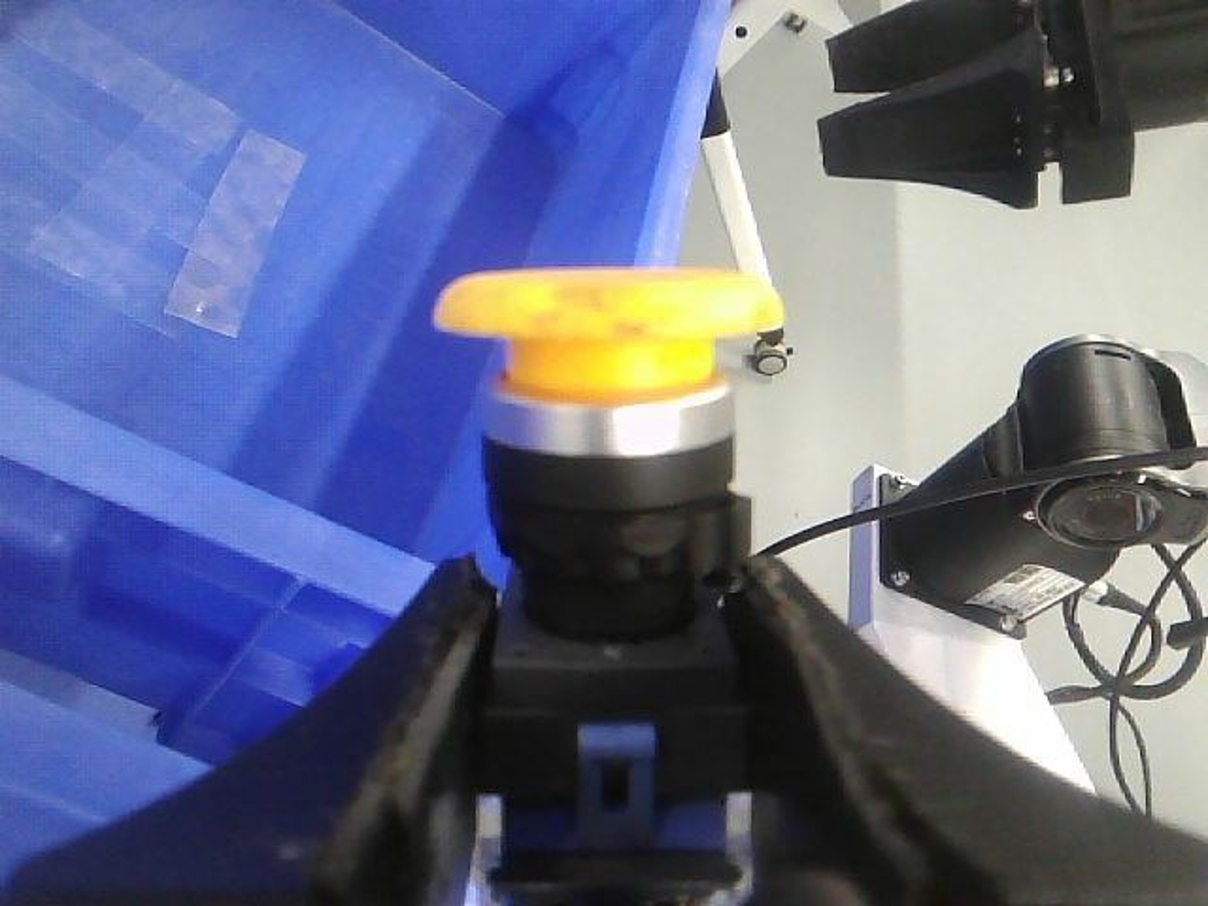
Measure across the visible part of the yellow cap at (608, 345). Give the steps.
Real span ≈ 1.4 cm
Opposite edges: (608, 268), (608, 401)
Span in the image = 401 - 268 = 133 px
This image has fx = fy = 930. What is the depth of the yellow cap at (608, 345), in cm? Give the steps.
Distance from the camera = focal length × real span / span in the image = 930 × 1.4 / 133 = 9.8 cm
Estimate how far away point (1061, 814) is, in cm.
6.4
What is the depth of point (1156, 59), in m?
0.305
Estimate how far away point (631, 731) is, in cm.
9.8
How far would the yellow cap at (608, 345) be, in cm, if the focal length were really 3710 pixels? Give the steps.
Distance from the camera = focal length × real span / span in the image = 3710 × 1.4 / 133 = 39.1 cm
